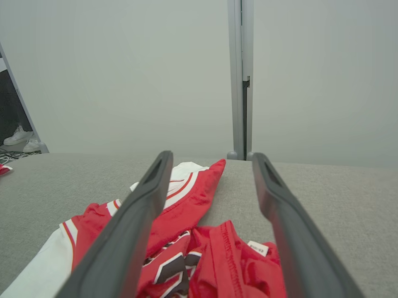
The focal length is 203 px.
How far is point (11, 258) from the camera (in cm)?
23.2
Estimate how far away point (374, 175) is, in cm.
34.6
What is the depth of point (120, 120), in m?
0.791
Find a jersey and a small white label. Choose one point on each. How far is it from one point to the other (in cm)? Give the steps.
Jersey: pixel (200, 194), depth ≈ 26.6 cm
Small white label: pixel (258, 247), depth ≈ 20.4 cm
Offset in the image plane ≈ 7.5 cm
Depth offset = 26.6 - 20.4 = 6.2 cm
Straight-line distance = sqrt(offset in the image plane^2 + depth offset^2) = sqrt(7.5^2 + 6.2^2) = 9.7 cm
